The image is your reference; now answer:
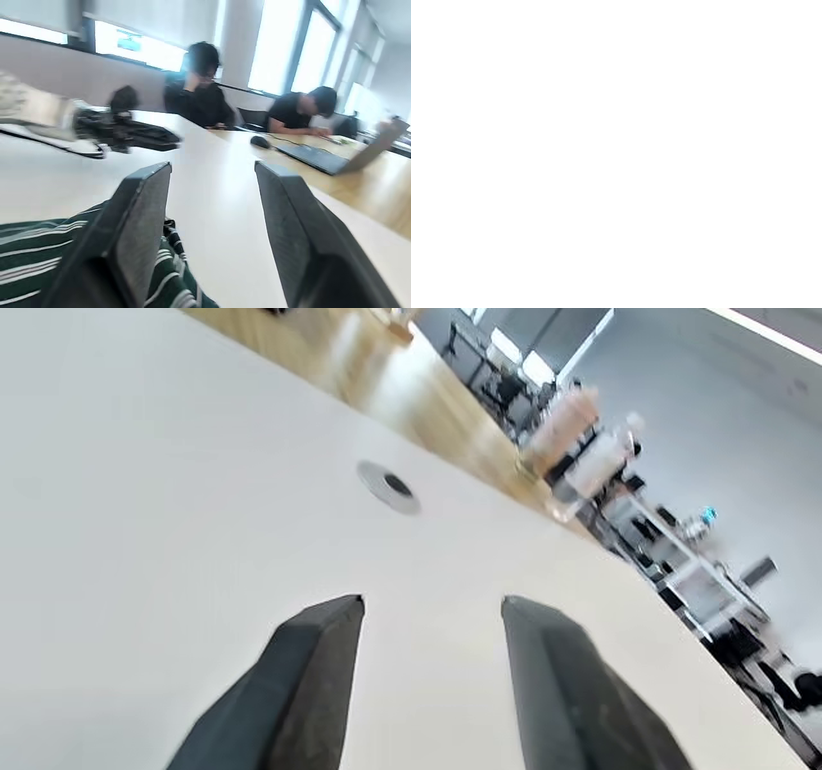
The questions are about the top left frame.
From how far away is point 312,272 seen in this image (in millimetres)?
56

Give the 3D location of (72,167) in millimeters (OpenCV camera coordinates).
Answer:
(-247, 10, 354)

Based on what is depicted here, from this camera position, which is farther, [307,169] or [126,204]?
[307,169]

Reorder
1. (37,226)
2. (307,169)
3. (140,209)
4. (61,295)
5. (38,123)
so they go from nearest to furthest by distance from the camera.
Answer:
1. (61,295)
2. (140,209)
3. (37,226)
4. (38,123)
5. (307,169)

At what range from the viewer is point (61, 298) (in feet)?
0.144

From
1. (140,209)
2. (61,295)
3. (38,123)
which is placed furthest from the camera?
(38,123)

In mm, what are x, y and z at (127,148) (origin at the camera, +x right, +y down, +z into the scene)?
(-150, -26, 360)

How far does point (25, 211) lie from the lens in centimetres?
24.7

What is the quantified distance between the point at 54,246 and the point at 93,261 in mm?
200

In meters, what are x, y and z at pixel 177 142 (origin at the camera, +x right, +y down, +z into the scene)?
(-0.061, -0.038, 0.377)

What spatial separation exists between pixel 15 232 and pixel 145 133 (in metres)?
0.217

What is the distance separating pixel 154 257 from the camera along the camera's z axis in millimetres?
79

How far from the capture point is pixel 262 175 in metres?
0.094

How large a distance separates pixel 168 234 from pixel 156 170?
0.197 metres

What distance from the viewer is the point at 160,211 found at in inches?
3.46

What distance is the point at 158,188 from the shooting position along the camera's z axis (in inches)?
3.32

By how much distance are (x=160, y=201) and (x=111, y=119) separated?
1.018 ft

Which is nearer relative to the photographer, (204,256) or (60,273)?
(60,273)

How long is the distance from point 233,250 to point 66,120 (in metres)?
0.343

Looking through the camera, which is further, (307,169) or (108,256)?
(307,169)

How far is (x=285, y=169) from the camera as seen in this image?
0.267 feet

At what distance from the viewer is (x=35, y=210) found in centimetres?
25.2

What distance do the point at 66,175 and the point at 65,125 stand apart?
0.086 meters
